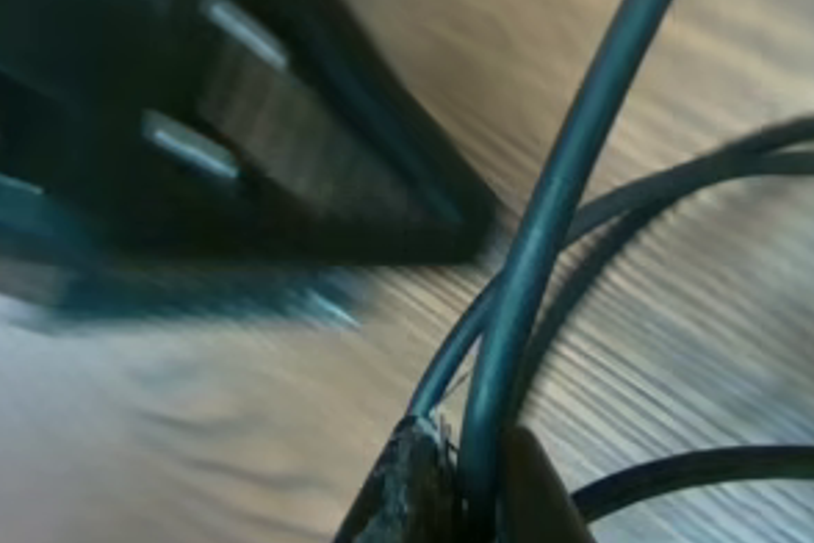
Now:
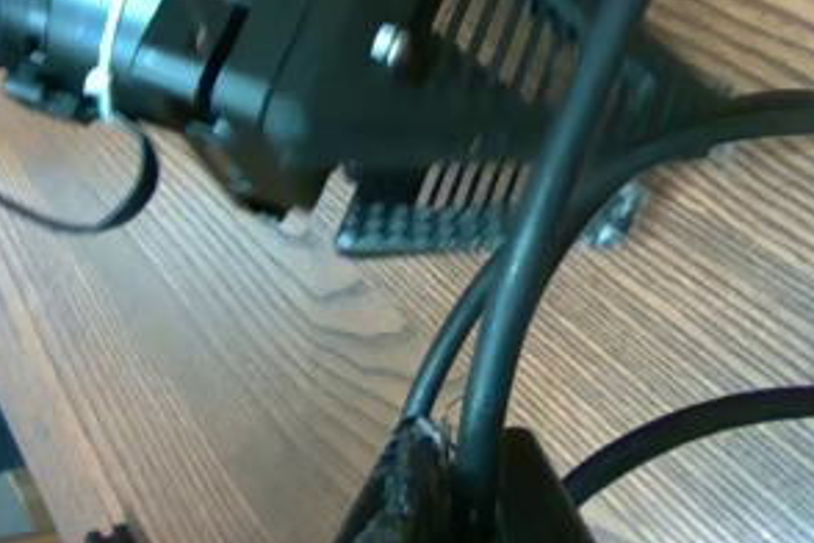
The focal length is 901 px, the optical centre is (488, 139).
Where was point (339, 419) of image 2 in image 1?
[157, 521]
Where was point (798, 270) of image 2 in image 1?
[700, 339]
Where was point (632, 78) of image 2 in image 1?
moved
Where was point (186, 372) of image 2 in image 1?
out of view
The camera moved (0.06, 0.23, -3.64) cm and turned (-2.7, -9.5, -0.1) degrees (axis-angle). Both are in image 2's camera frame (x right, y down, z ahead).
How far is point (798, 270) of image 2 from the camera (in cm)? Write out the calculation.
Match in image 1: (700, 339)
Lens distortion: small
Without the rotation = (700, 339) rotated by (2.7, 9.5, 0.1) degrees = (862, 305)
Shift in x = 862 - 798 = 64 px
Pixels from centre = 862 - 488 = 374 px
Depth = (focal length × move right - pixels from centre × move ahead) / shift = (901 × 0.06 - 374 × (-3.64)) / 64 = (54.06 - (-1361.36)) / 64 = 1415.42 / 64 = 22.1 cm
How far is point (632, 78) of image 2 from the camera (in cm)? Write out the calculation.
Match in image 1: it moved, so can't triangulate
Depth by eye ≈ 17.0 cm
